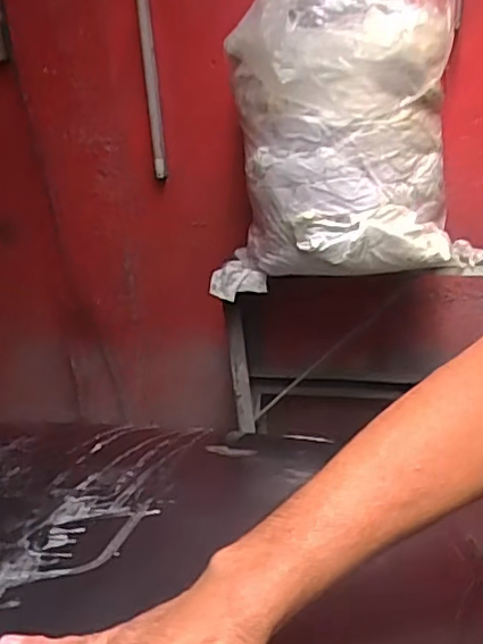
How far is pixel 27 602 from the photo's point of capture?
49.8 centimetres

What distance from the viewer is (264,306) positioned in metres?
1.814

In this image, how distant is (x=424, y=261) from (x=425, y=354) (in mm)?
508

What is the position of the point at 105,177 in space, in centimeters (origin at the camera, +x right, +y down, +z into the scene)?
(-41.0, -43.4, 206.1)

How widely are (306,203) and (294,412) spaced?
732 millimetres

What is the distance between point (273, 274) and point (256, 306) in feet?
0.433

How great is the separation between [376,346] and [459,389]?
60.76 inches

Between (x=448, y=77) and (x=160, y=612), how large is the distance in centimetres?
137.3

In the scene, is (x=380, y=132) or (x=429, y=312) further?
(x=429, y=312)

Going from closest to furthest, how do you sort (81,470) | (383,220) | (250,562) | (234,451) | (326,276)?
(250,562), (81,470), (234,451), (383,220), (326,276)

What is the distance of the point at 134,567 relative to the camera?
56.0 cm

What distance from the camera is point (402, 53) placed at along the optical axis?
4.424ft

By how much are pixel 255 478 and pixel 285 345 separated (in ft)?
3.350

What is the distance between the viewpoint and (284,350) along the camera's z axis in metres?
1.942

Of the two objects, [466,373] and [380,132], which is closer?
[466,373]

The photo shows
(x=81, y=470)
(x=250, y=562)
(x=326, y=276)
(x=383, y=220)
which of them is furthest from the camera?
(x=326, y=276)

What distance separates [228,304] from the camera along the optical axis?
181.8 centimetres

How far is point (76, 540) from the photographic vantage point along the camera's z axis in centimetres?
57.8

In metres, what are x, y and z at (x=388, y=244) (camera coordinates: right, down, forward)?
(0.340, -0.178, 1.528)

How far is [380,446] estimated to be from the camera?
1.292ft

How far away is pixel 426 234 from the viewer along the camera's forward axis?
1.553 meters

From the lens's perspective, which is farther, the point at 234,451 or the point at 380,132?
the point at 380,132

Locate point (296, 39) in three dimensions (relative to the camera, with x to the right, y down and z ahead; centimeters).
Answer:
(11.5, -58.7, 141.3)
